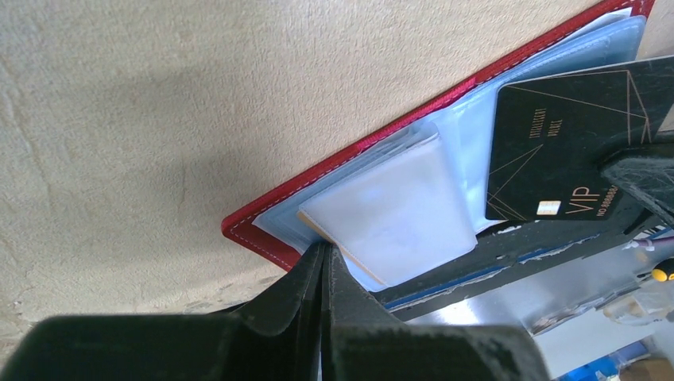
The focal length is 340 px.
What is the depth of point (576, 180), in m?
0.143
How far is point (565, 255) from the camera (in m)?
0.318
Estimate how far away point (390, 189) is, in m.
0.129
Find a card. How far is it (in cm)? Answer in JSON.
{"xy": [574, 115], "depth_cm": 11.8}
